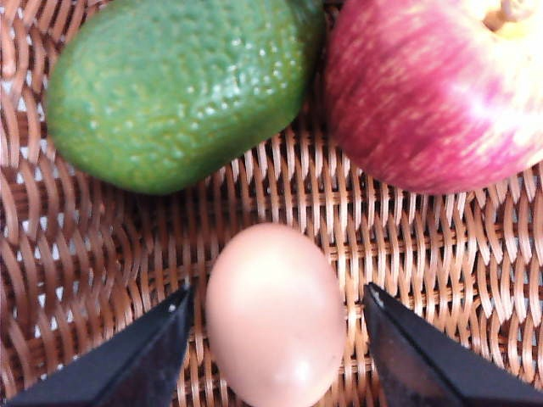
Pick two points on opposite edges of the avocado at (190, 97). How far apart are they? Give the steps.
True size ≈ 6.7 cm
Opposite edges: (45, 97), (303, 97)
Apparent size = 303 − 45 = 258 px
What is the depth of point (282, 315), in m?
0.108
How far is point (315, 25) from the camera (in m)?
0.106
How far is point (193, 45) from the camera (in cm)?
8.8
